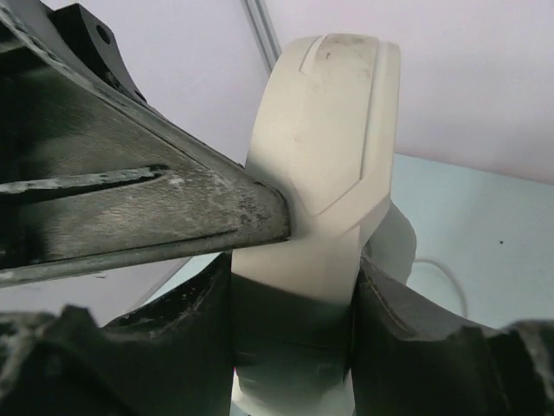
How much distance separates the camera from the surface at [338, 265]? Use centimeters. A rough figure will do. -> 10 centimeters
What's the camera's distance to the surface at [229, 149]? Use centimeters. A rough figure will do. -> 78 centimeters
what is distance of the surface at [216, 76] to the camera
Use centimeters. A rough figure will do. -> 72 centimeters
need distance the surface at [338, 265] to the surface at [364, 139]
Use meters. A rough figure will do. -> 0.04 meters
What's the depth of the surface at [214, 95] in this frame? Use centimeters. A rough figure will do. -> 73 centimeters
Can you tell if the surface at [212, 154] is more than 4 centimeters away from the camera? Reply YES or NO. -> YES
